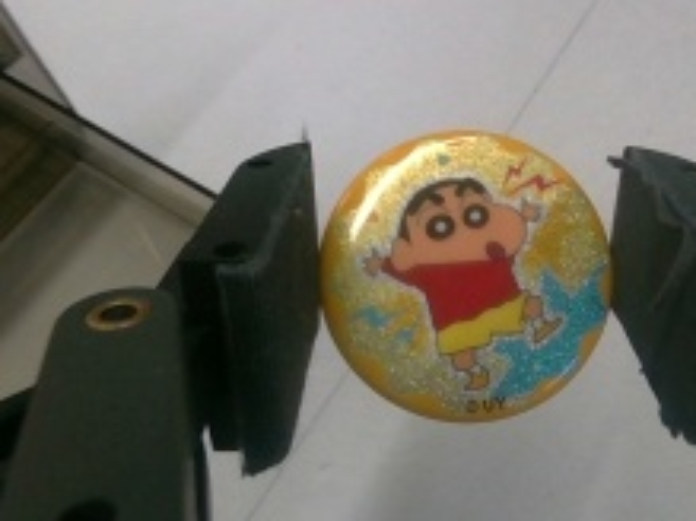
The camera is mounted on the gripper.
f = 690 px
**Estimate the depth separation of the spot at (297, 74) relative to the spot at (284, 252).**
around 13.1 cm

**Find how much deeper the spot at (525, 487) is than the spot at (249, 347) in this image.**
around 7.6 cm

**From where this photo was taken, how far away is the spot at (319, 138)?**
around 20.6 cm

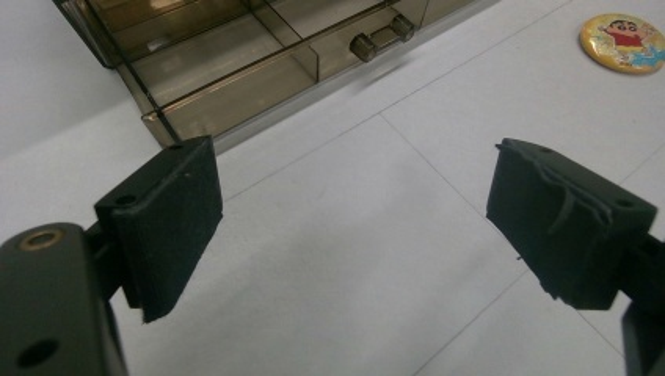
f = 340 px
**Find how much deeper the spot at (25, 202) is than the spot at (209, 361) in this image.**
around 2.4 cm

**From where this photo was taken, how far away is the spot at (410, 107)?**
around 16.4 cm

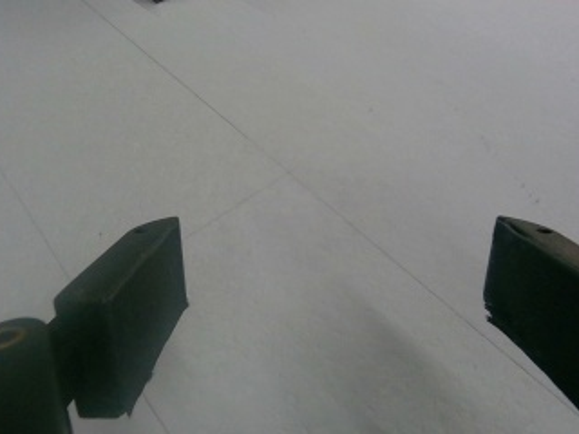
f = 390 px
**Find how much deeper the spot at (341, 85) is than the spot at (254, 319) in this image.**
around 7.9 cm

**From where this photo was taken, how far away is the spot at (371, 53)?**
around 23.4 cm

